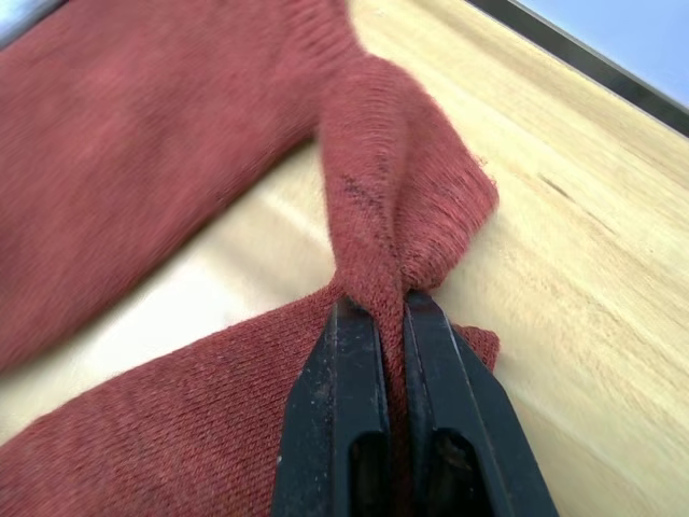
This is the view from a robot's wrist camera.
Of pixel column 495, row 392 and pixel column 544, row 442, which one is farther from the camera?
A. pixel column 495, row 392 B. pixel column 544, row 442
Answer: B.
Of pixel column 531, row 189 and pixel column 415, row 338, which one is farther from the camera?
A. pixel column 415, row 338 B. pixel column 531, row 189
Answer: B.
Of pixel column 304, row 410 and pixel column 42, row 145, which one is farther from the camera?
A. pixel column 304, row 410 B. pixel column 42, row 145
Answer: B.
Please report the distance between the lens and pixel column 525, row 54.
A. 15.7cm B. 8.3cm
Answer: A.
